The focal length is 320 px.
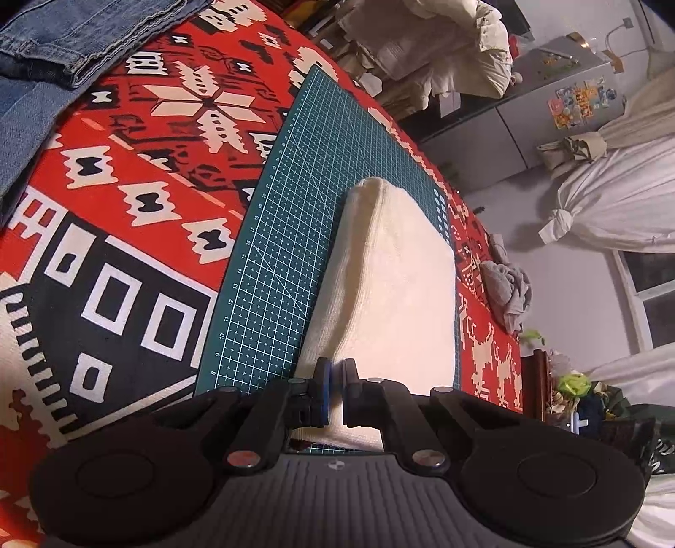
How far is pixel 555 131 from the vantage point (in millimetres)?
1237

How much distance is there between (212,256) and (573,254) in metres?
1.642

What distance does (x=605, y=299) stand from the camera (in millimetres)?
1029

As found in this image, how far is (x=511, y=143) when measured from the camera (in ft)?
4.611

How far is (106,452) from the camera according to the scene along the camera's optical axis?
50 mm

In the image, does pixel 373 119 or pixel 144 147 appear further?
pixel 373 119

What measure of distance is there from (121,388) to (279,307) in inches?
4.03

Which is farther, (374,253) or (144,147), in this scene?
(374,253)

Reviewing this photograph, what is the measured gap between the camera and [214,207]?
0.171 meters

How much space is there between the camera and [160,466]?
5.1 cm

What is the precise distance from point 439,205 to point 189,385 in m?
0.413

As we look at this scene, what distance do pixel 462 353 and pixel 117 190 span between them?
379 mm

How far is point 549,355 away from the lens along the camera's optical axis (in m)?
0.895

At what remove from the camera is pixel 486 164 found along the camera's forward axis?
5.217ft

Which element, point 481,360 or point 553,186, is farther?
point 553,186

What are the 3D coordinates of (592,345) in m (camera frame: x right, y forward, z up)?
(1.103, 1.009, -0.220)

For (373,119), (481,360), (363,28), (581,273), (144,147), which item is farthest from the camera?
(581,273)

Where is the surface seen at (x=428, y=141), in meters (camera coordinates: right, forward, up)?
(0.513, 1.549, 0.857)

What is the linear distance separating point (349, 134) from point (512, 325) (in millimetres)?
418

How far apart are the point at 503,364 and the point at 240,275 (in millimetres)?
483

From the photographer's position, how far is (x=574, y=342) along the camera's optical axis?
3.559 ft

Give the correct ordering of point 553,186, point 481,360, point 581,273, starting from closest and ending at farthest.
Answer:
point 481,360 → point 581,273 → point 553,186

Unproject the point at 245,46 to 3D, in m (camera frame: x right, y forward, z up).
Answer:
(-0.088, 0.224, 0.241)
